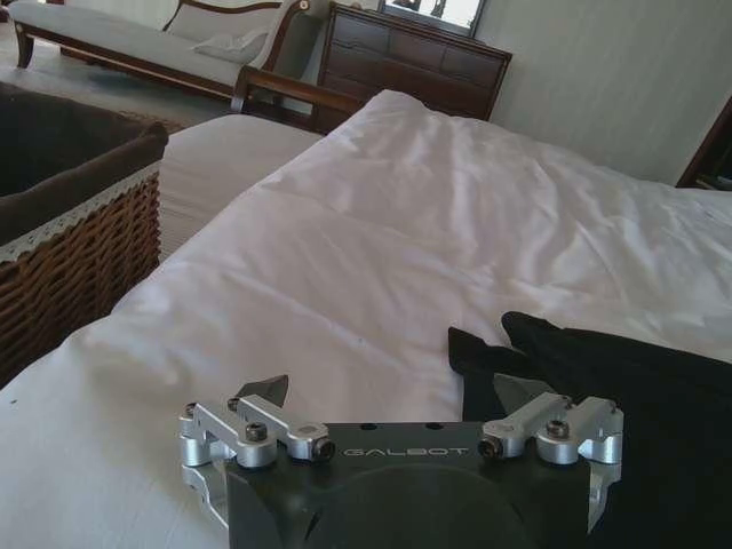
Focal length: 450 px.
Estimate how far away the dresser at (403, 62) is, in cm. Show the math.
Physical size ≈ 113.0 cm
Edges: (325, 45), (500, 85)
Apparent size = √((500 − 325)² + (85 − 45)²) = 180 px
Distance from the camera = focal length × physical size / apparent size = 450 × 113.0 / 180 = 282.5 cm
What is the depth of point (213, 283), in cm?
30.8
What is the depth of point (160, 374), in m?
0.233
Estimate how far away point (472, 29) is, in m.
3.058
